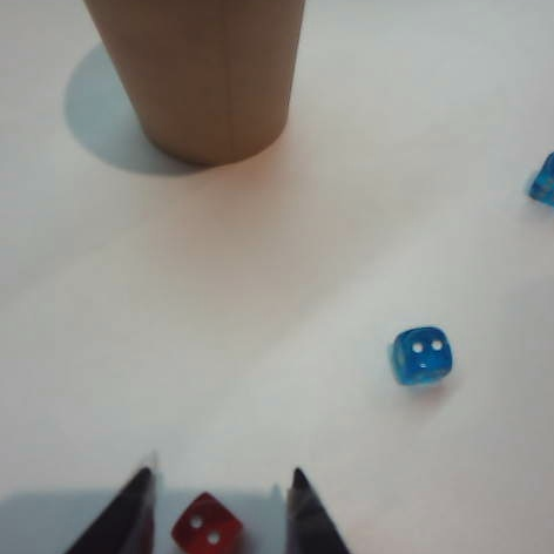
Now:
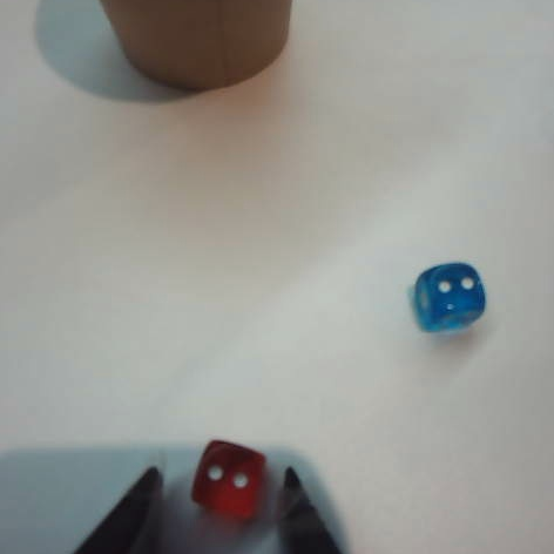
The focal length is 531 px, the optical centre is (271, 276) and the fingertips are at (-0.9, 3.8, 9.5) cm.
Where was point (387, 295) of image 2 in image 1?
[369, 351]
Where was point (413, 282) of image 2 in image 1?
[392, 341]
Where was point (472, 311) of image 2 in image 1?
[441, 369]
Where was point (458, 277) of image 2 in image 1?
[429, 340]
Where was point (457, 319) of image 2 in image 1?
[428, 375]
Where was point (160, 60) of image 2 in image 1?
[175, 138]
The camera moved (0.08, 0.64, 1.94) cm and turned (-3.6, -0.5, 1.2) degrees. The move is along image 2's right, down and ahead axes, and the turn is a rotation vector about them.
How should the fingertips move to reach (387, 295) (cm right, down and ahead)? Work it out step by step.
In image 1: (369, 351)
Lens distortion: small
With the camera's turn undone = (369, 351) rotated by (3.6, 0.5, -1.2) degrees = (374, 315)
Parallax in y = 315 − 295 = 20 px
Pixels from centre = 315 − 276 = 39 px
Depth = (focal length × move down − pixels from centre × move ahead) ÷ parallax = (531 × 0.64 − 39 × 1.94) ÷ 20 = (339.84 − 75.66) ÷ 20 = 264.18 ÷ 20 = 13.2 cm
Right of the camera = (x − centre x) × depth ÷ focal length = (387 − 271) × 13.2 ÷ 531 = 2.9 cm
Down from the camera = (y − centre y) × depth ÷ focal length = (295 − 276) × 13.2 ÷ 531 = 0.5 cm
From the fingertips = (right, down, depth) − fingertips = (2.9, 0.5, 13.2) − (-0.9, 3.8, 9.5) = (3.8, -3.3, 3.7) cm
Between the fingers? no
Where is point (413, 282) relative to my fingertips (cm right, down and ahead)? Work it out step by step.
In image 1: (392, 341)
Lens distortion: small
With the camera's turn undone = (392, 341) rotated by (3.6, 0.5, -1.2) degrees = (397, 305)
Parallax in y = 305 − 282 = 23 px
Pixels from centre = 305 − 276 = 29 px
Depth = (focal length × move down − pixels from centre × move ahead) ÷ parallax = (531 × 0.64 − 29 × 1.94) ÷ 23 = (339.84 − 56.26) ÷ 23 = 283.58 ÷ 23 = 12.3 cm
Right of the camera = (x − centre x) × depth ÷ focal length = (413 − 271) × 12.3 ÷ 531 = 3.3 cm
Down from the camera = (y − centre y) × depth ÷ focal length = (282 − 276) × 12.3 ÷ 531 = 0.1 cm
From the fingertips = (right, down, depth) − fingertips = (3.3, 0.1, 12.3) − (-0.9, 3.8, 9.5) = (4.2, -3.7, 2.8) cm
Between the fingers? no
